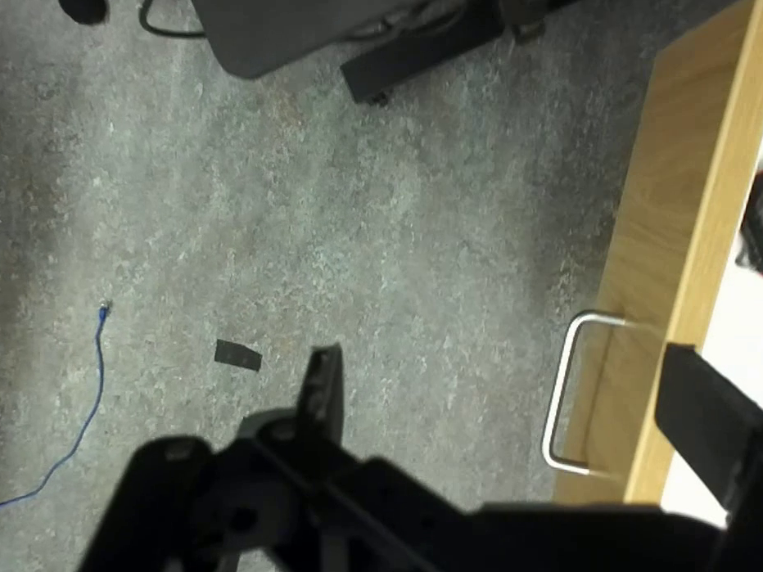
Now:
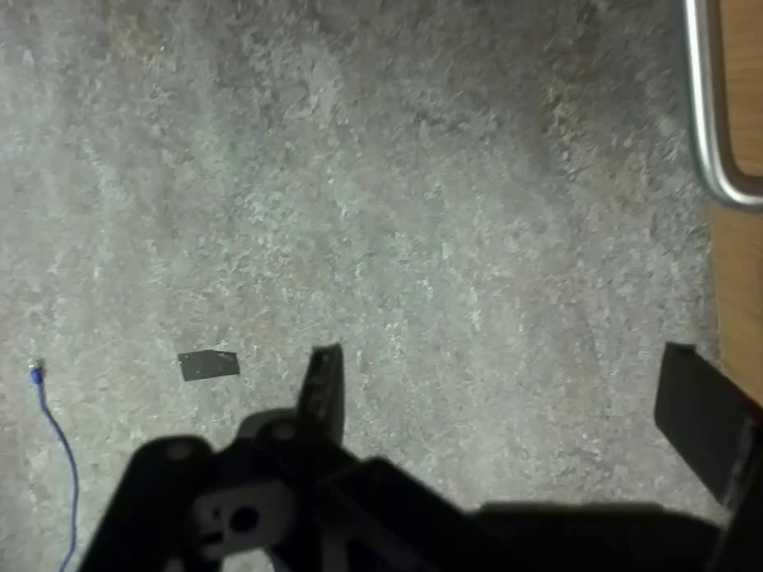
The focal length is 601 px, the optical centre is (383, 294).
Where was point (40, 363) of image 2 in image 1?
[109, 305]
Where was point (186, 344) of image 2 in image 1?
[227, 334]
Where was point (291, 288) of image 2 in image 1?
[322, 324]
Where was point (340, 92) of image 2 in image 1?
[415, 204]
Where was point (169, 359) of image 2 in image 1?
[209, 340]
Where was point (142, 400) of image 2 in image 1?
[175, 362]
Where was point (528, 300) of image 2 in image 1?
[492, 401]
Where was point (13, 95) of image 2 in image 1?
[176, 109]
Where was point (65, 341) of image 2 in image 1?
[135, 296]
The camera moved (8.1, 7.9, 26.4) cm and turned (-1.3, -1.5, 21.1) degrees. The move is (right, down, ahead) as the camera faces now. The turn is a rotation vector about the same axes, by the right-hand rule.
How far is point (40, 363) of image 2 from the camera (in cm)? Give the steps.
Match in image 1: (109, 305)
Lens distortion: small
Corrected for the turn = (109, 305) rotated by (1.3, 1.5, -21.1) degrees = (147, 385)
Shift in x = 147 - 40 = 107 px
Pixels from centre = 147 - 383 = -236 px
Depth = (focal length * move right - pixels from centre * move ahead) / shift = (601 * 8.1 - (-236) * 26.4) / 107 = (4868.1 - (-6230.4)) / 107 = 11098.5 / 107 = 103.7 cm
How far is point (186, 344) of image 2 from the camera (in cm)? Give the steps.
Match in image 1: (227, 334)
Lens distortion: small
Corrected for the turn = (227, 334) rotated by (1.3, 1.5, -21.1) degrees = (266, 371)
Shift in x = 266 - 186 = 80 px
Pixels from centre = 266 - 383 = -117 px
Depth = (focal length * move right - pixels from centre * move ahead) / shift = (601 * 8.1 - (-117) * 26.4) / 80 = (4868.1 - (-3088.8)) / 80 = 7956.9 / 80 = 99.5 cm
